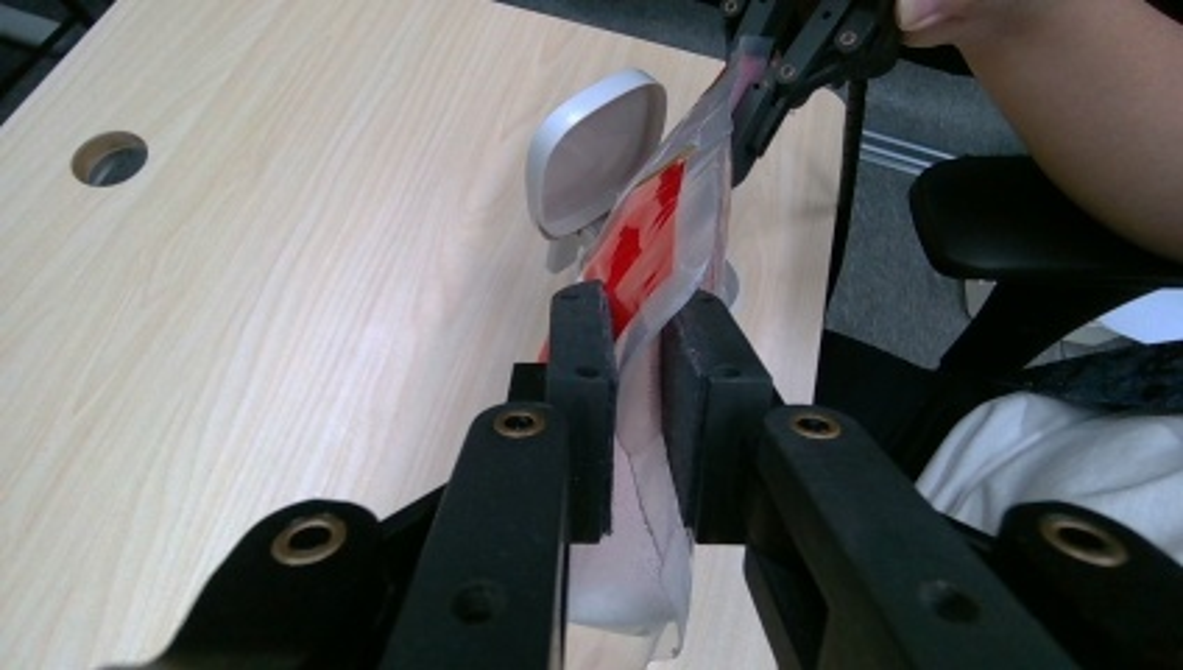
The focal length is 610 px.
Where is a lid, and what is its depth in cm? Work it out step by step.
Pixel: (598, 138)
Endpoints: (534, 221), (644, 74)
Size in the image = sqrt((644 - 534)**2 + (221 - 74)**2) = 184 px
Real size ~ 7.8 cm
Distance from the camera = focal length * real size / size in the image = 610 * 7.8 / 184 = 25.9 cm
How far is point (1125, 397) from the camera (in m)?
0.372
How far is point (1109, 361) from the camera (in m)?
0.403
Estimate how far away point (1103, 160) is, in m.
0.339
